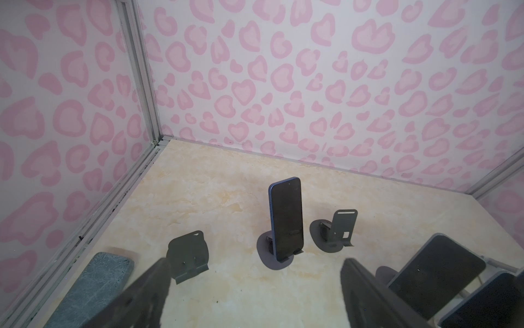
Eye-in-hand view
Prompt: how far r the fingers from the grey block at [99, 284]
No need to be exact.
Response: 351 mm

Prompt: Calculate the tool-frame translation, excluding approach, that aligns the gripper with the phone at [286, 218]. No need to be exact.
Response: right 63 mm, then down 152 mm

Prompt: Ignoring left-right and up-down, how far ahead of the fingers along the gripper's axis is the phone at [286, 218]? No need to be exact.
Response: 202 mm

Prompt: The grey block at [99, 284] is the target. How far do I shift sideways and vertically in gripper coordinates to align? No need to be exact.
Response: left 251 mm, then down 210 mm

